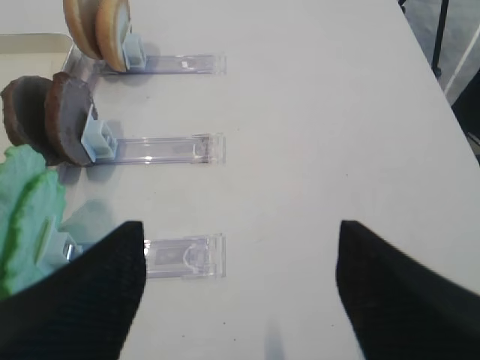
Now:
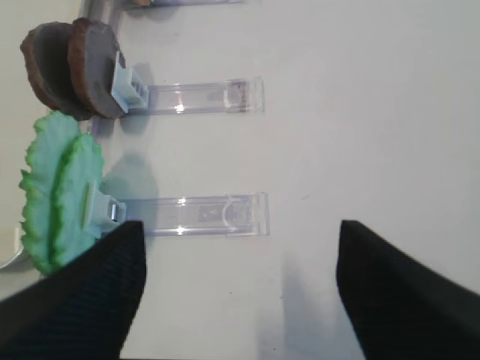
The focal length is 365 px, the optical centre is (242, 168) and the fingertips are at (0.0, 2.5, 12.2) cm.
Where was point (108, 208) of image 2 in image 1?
[64, 246]
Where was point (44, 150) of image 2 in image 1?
[11, 173]
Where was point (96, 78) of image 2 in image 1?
[68, 124]
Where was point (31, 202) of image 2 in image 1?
out of view
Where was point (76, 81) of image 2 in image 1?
[50, 124]
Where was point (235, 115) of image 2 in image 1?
[197, 166]
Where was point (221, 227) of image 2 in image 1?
[180, 269]
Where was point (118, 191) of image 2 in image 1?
[76, 236]
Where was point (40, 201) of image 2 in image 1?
[0, 219]
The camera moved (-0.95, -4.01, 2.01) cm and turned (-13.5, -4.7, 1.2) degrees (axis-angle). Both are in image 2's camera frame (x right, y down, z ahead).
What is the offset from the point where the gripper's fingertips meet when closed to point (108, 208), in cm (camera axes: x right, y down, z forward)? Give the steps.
In image 1: (64, 246)
Lens distortion: small
Without the rotation = (64, 246) rotated by (13.5, 4.7, -1.2) degrees = (104, 161)
Disparity in y = 161 - 208 = -47 px
Pixels from centre = 161 - 168 = -7 px
Depth = (focal length × move down - pixels from centre × move ahead) / disparity = (365 × (-4.01) - (-7) × 2.01) / (-47) = (-1463.65 - (-14.07)) / (-47) = -1449.58 / (-47) = 30.8 cm
Right of the camera = (x - centre x) × depth / focal length = (108 - 242) × 30.8 / 365 = -11.3 cm
Down from the camera = (y - centre y) × depth / focal length = (208 - 168) × 30.8 / 365 = 3.4 cm
Offset = (right, down, depth) - fingertips = (-11.3, 3.4, 30.8) - (0.0, 2.5, 12.2) = (-11.3, 0.9, 18.6) cm
Is that point where the fingertips would close? no
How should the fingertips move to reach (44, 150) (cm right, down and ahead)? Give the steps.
In image 1: (11, 173)
Lens distortion: small
Without the rotation = (11, 173) rotated by (13.5, 4.7, -1.2) degrees = (46, 92)
Disparity in y = 92 - 150 = -58 px
Pixels from centre = 92 - 168 = -76 px
Depth = (focal length × move down - pixels from centre × move ahead) / disparity = (365 × (-4.01) - (-76) × 2.01) / (-58) = (-1463.65 - (-152.76)) / (-58) = -1310.89 / (-58) = 22.6 cm
Right of the camera ≈ -12.1 cm
Down from the camera ≈ -1.1 cm
Offset = (right, down, depth) - fingertips = (-12.1, -1.1, 22.6) - (0.0, 2.5, 12.2) = (-12.1, -3.6, 10.4) cm
Is that point where the fingertips would close? no
